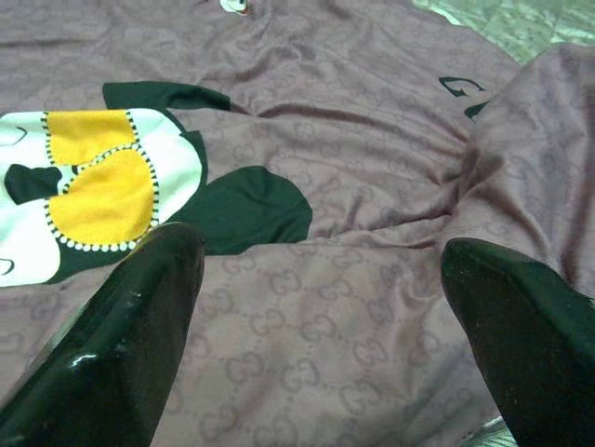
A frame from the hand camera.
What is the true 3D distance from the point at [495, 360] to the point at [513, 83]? 248 millimeters
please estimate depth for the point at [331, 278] 197 millimeters
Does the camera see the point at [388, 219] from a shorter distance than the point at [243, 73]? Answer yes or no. Yes
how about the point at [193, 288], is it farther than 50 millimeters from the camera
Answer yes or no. Yes
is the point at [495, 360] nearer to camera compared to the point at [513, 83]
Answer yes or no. Yes
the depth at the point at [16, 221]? 237 millimeters
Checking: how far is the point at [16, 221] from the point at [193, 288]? 212 millimeters
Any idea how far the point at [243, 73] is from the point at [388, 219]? 228 millimeters
